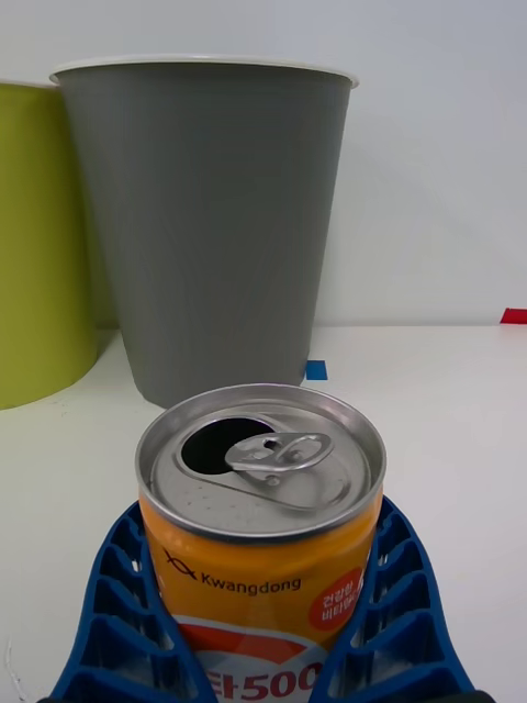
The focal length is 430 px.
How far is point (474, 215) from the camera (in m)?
0.438
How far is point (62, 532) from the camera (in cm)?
23.5
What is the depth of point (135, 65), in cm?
21.4
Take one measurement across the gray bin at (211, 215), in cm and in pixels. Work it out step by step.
True size ~ 16.6 cm
Edges: (100, 239), (332, 199)
Apparent size = sqrt((332 - 100)**2 + (239 - 199)**2) = 235 px
